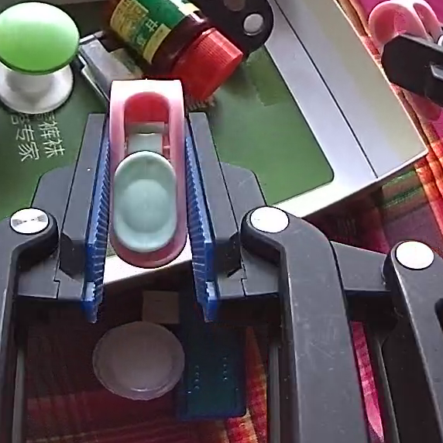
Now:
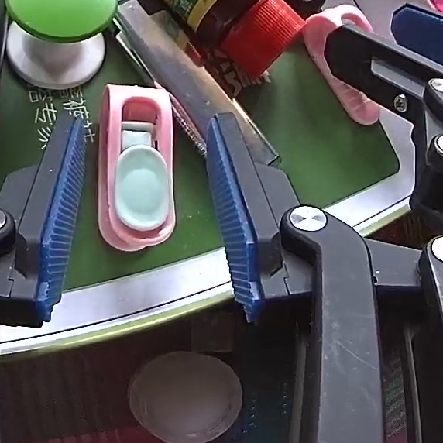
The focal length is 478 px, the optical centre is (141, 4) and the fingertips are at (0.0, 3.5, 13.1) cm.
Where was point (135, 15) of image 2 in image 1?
[97, 52]
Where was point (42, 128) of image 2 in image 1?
[21, 144]
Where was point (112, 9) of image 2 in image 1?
[76, 49]
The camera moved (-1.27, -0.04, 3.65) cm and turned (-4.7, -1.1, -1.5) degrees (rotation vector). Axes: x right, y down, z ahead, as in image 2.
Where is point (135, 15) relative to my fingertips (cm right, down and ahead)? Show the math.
In image 1: (97, 52)
Lens distortion: small
With the camera's turn undone = (97, 52) rotated by (4.7, 1.1, 1.5) degrees = (106, 12)
Shift in x = 106 - 135 = -29 px
Pixels from centre = 106 - 141 = -35 px
Depth = (focal length * move right - pixels from centre * move ahead) / shift = (478 * (-1.27) - (-35) * 3.65) / (-29) = (-607.06 - (-127.75)) / (-29) = -479.31 / (-29) = 16.5 cm
Right of the camera = (x - centre x) * depth / focal length = (135 - 141) * 16.5 / 478 = -0.2 cm
Down from the camera = (y - centre y) * depth / focal length = (15 - 4) * 16.5 / 478 = 0.4 cm
Offset = (right, down, depth) - fingertips = (-0.2, 0.4, 16.5) - (0.0, 3.5, 13.1) = (-0.2, -3.1, 3.4) cm
Is that point where the fingertips would close? no
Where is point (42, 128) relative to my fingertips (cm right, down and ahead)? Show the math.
In image 1: (21, 144)
Lens distortion: too large to triangulate
Estimated depth: about 14.4 cm
Right of the camera: about -3.1 cm
Down from the camera: about 3.9 cm
Offset = (right, down, depth) - fingertips = (-3.1, 3.9, 14.4) - (0.0, 3.5, 13.1) = (-3.1, 0.4, 1.3) cm
Is that point where the fingertips would close? maybe
